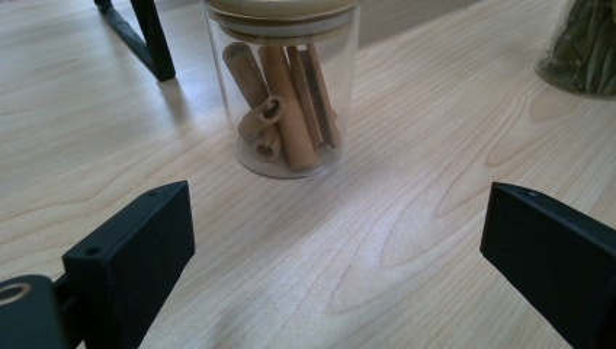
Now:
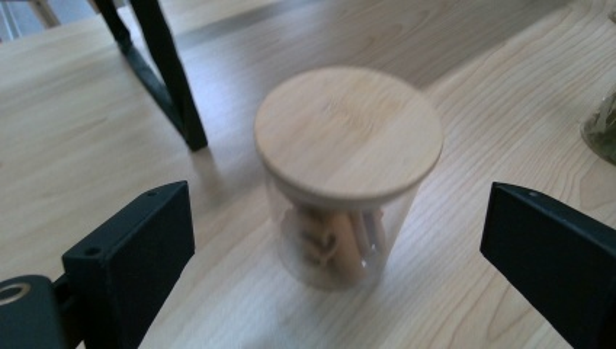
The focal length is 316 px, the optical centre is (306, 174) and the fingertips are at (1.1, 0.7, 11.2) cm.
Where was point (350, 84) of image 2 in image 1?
out of view
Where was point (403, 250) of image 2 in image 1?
[356, 151]
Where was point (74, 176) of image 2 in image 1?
[39, 100]
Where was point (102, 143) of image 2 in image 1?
[71, 76]
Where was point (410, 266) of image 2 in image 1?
[363, 162]
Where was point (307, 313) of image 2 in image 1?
[255, 198]
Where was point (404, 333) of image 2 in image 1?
[354, 213]
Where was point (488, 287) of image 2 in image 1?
[439, 176]
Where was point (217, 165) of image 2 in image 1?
[183, 90]
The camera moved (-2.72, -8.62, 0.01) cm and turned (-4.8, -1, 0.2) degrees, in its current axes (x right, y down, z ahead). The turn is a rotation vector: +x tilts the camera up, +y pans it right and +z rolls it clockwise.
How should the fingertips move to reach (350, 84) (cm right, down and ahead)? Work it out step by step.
Same point in image 1: out of view, so can't triangulate
Depth ~ 17.3 cm
Right of the camera = (x - centre x) * depth / focal length = (350 - 306) * 17.3 / 316 = 2.4 cm
Down from the camera = (y - centre y) * depth / focal length = (84 - 174) * 17.3 / 316 = -4.9 cm
Offset = (right, down, depth) - fingertips = (2.4, -4.9, 17.3) - (1.1, 0.7, 11.2) = (1.3, -5.6, 6.1) cm
Between the fingers? no
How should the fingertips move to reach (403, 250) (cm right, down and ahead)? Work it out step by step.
Same point in image 1: (356, 151)
Lens distortion: small
With the camera's turn undone = (356, 151) rotated by (4.8, 1, -0.2) degrees = (362, 124)
Disparity in y = 124 - 250 = -126 px
Pixels from centre = 124 - 174 = -50 px
Depth = (focal length * move down - pixels from centre * move ahead) / disparity = (316 * (-8.62) - (-50) * 0.01) / (-126) = (-2723.92 - (-0.5)) / (-126) = -2723.42 / (-126) = 21.6 cm
Right of the camera = (x - centre x) * depth / focal length = (403 - 306) * 21.6 / 316 = 6.6 cm
Down from the camera = (y - centre y) * depth / focal length = (250 - 174) * 21.6 / 316 = 5.2 cm
Offset = (right, down, depth) - fingertips = (6.6, 5.2, 21.6) - (1.1, 0.7, 11.2) = (5.5, 4.5, 10.4) cm
Between the fingers? no
